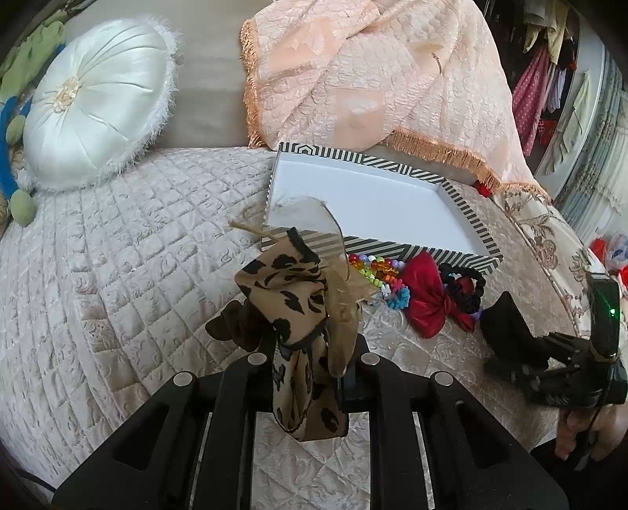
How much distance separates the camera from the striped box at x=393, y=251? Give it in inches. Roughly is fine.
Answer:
9 in
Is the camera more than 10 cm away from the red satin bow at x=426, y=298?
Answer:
Yes
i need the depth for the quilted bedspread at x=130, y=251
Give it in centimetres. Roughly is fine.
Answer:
21 cm
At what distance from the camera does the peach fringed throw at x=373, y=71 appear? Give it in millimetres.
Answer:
374 mm
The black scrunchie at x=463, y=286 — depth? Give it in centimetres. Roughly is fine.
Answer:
22 cm
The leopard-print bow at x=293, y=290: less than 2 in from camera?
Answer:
No
